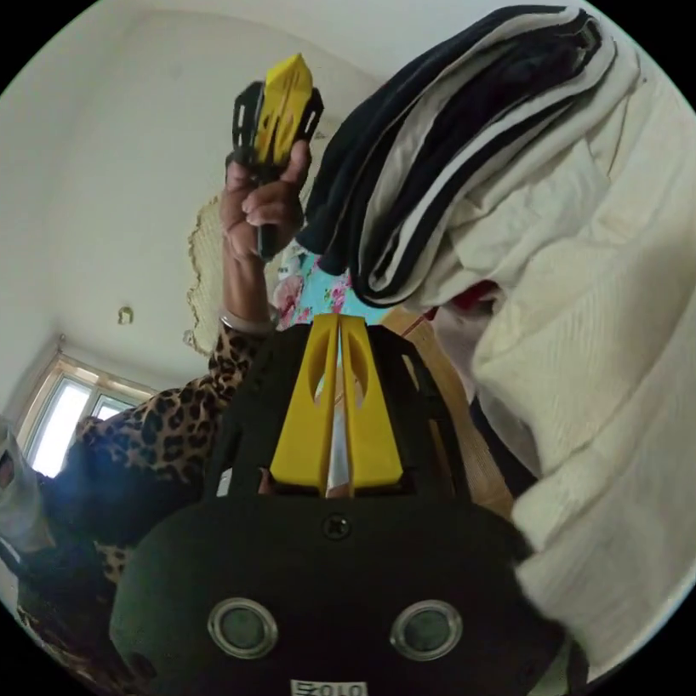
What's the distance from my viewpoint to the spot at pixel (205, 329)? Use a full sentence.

The spot at pixel (205, 329) sits 79.2in from the camera.

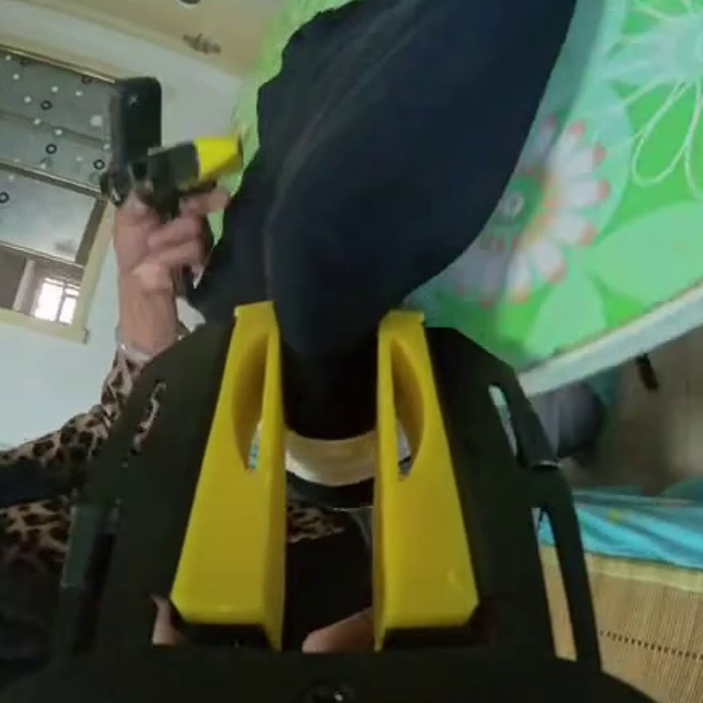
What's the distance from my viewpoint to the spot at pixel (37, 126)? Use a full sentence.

The spot at pixel (37, 126) sits 83.3in from the camera.

